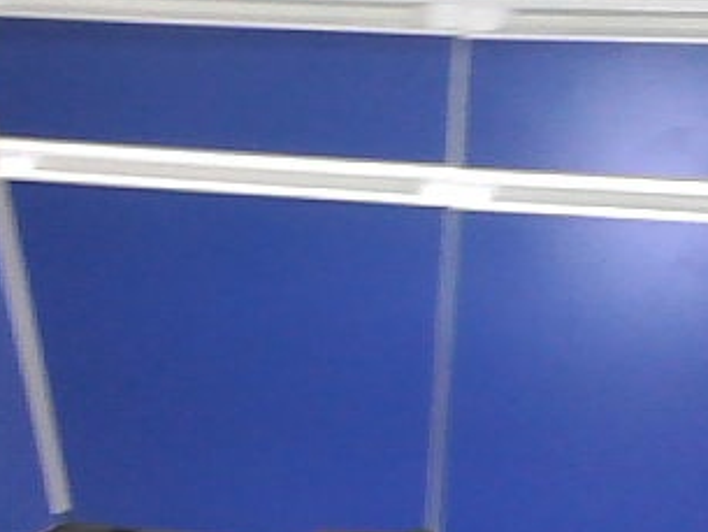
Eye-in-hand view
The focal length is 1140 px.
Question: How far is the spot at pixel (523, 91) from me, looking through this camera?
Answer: About 86.0cm.

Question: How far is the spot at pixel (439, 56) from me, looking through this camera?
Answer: About 85.4cm.

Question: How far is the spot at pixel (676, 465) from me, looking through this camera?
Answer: About 103.2cm.

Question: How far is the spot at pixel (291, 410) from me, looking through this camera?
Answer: About 105.0cm.

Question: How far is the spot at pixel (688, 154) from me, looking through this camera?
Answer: About 87.4cm.

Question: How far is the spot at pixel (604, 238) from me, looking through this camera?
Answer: About 91.7cm.

